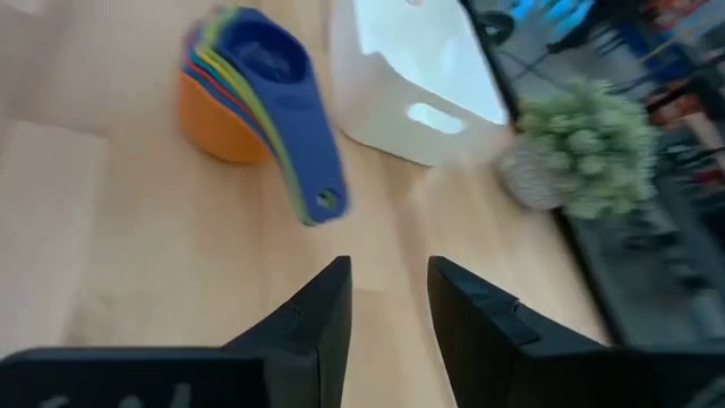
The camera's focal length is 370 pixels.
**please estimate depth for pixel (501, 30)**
68.6cm.

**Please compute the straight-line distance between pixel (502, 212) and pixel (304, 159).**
29.6cm.

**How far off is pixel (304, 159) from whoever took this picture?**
20.2cm.

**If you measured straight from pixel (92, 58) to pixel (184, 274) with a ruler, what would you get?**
15.6cm.

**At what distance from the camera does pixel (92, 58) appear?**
23.3cm.

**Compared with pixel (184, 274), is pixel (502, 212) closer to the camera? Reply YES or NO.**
NO.

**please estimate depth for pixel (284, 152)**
19.8cm.

